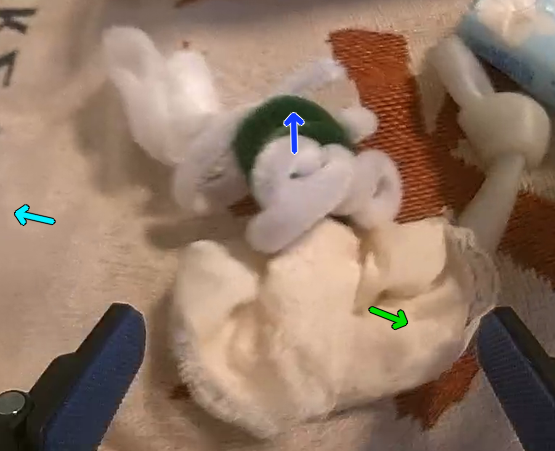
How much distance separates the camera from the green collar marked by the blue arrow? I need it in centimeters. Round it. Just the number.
12
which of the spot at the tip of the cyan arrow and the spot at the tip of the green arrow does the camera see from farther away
spot at the tip of the cyan arrow
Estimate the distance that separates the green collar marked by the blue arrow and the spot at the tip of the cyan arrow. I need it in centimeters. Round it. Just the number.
14
